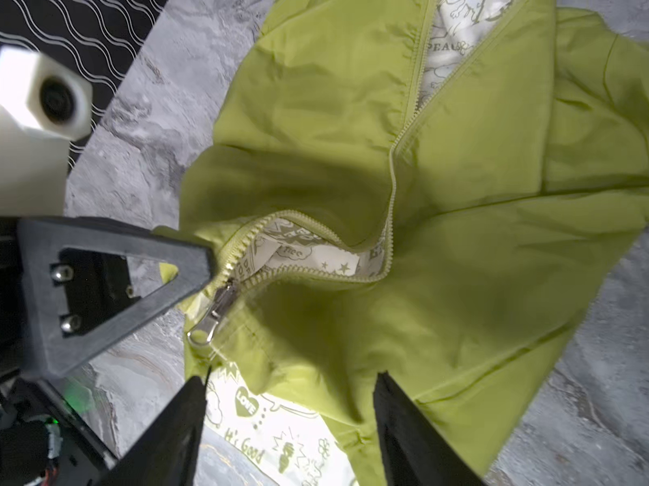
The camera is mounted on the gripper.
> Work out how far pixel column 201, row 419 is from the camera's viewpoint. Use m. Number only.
0.09
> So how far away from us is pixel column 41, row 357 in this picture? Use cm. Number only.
10
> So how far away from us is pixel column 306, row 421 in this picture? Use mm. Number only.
275
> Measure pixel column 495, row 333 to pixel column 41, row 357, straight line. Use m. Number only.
0.28
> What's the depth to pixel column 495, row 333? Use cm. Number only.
23
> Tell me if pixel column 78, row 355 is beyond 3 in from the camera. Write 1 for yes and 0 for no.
1
